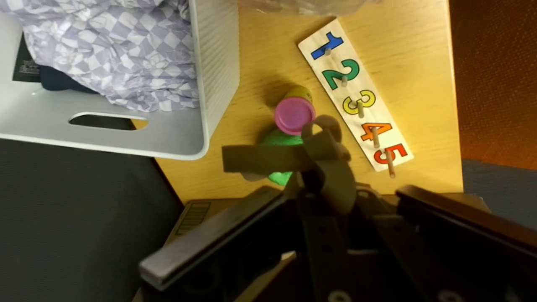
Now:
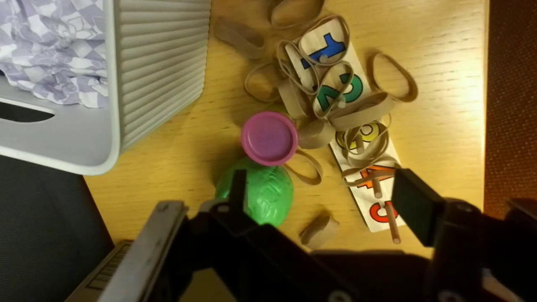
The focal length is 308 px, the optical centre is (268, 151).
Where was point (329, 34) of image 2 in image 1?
[330, 32]
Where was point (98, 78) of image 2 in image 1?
[168, 89]
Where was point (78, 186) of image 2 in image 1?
[149, 164]
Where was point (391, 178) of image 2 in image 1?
[386, 131]
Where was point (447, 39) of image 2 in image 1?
[419, 24]
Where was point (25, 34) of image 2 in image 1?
[120, 69]
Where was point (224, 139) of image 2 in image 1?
[258, 116]
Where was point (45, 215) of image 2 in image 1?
[133, 188]
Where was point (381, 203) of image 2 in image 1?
[382, 150]
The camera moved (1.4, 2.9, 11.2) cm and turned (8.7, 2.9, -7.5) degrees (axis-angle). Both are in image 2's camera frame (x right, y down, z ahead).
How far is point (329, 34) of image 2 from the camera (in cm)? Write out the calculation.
In image 1: (330, 32)
Lens distortion: small
Corrected for the turn = (330, 32) rotated by (-8.7, -2.9, 7.5) degrees = (323, 91)
Parallax in y = 91 − 34 = 57 px
Pixels from centre = 91 − 151 = -60 px
Depth = (focal length × move down − pixels from centre × move ahead) / parallax = (308 × 2.9 − (-60) × 11.2) / 57 = (893.2 − (-672)) / 57 = 1565.2 / 57 = 27.5 cm
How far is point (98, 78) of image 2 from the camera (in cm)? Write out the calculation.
In image 1: (168, 89)
Lens distortion: small
Corrected for the turn = (168, 89) rotated by (-8.7, -2.9, 7.5) degrees = (159, 122)
Parallax in x = 159 − 98 = 61 px
Pixels from centre = 159 − 268 = -109 px
Depth = (focal length × move right − pixels from centre × move ahead) / parallax = (308 × 1.4 − (-109) × 11.2) / 61 = (431.2 − (-1220.8)) / 61 = 1652 / 61 = 27.1 cm
